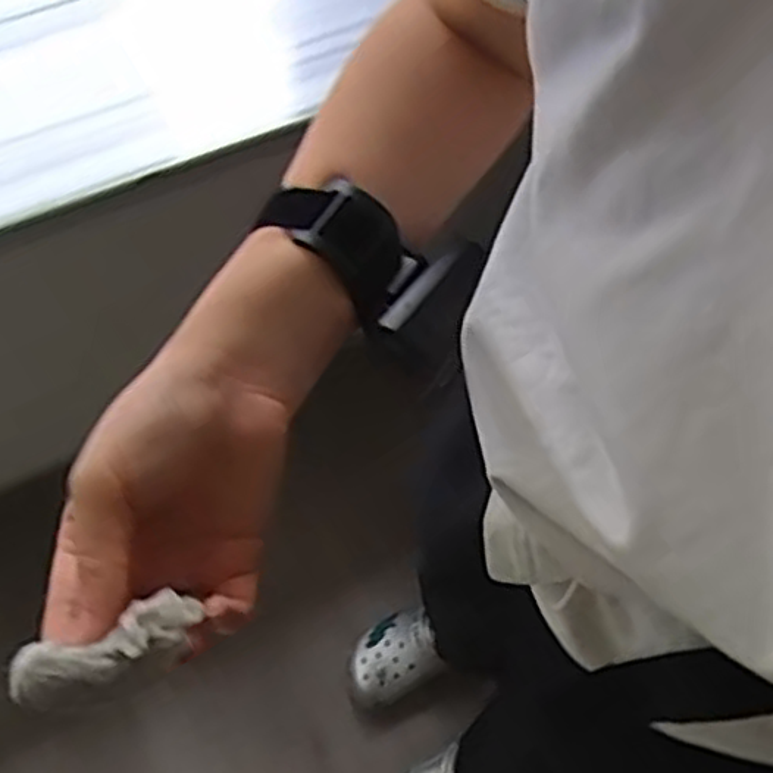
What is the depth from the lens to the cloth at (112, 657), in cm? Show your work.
Edge pixels: (8, 694), (206, 615)
Actual span across the view ≈ 7.0 cm
Apparent span = √((206 - 8)² + (694 - 615)²) = 213 px
Focal length ≈ 910 px
Distance = focal length × actual span / apparent span = 910 × 7.0 / 213 = 29.9 cm
